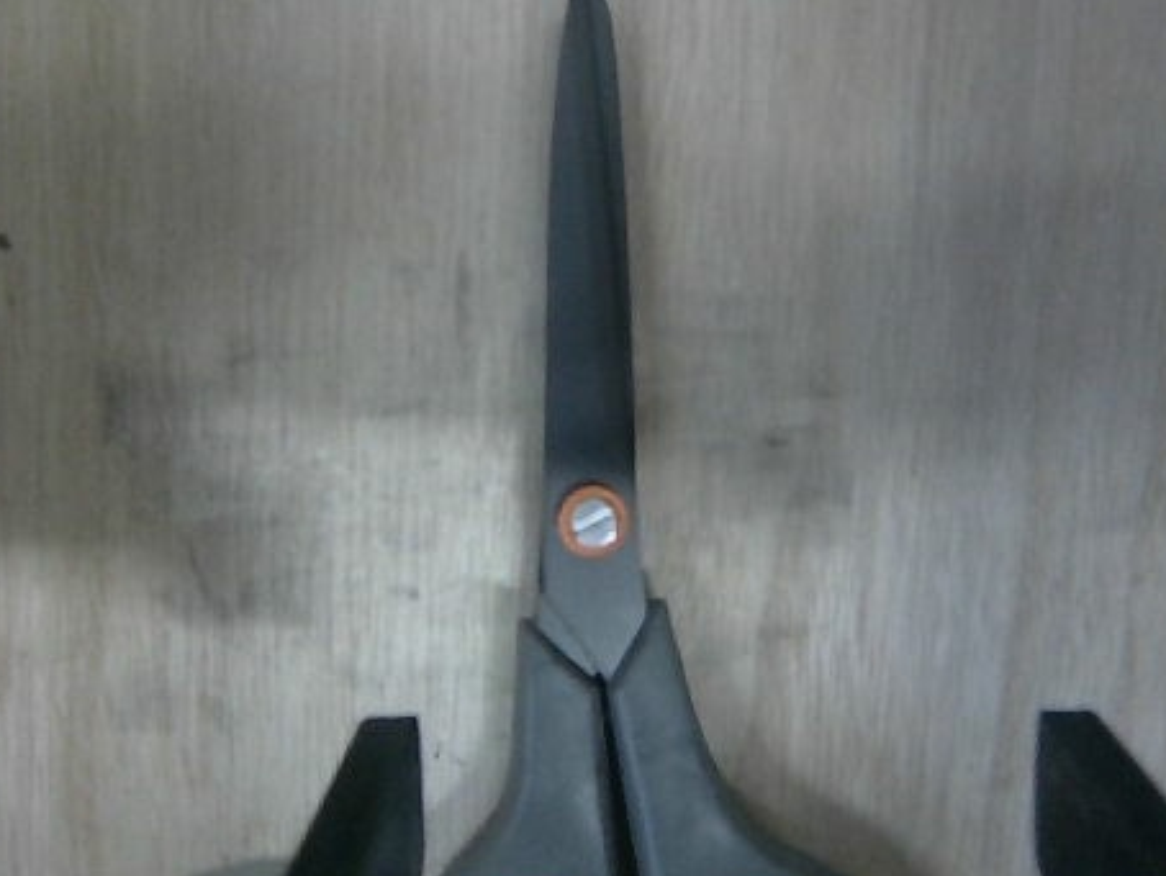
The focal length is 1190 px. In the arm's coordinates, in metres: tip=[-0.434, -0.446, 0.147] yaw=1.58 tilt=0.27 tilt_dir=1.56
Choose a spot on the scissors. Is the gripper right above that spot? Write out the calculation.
Scissors: pixel (615, 825)
Where the gripper would land: (673, 690)
Gap right in the image ~ -0.009 m
Gap up in the image ~ -0.021 m
Image right, in the arm's axes = (cos(yaw), sin(yaw)) = (cos(1.58), sin(1.58)) = (-0.009, 1.000)
Image up, in the arm's axes = (-sin(yaw), cos(yaw)) = (-1.000, -0.009)
Move = gap right * image right + gap up * image up = -0.009 * (-0.009, 1.000) + (-0.021) * (-1.000, -0.009) = (0.021, -0.009) m
Target = tip + move = (-0.434, -0.446) + (0.021, -0.009) = (-0.413, -0.455) m
Distance to move = sqrt(0.021**2 + (-0.009)**2) = 0.023 m
Lined up (within 0.02 m)? 0.023 >= 0.02, so no
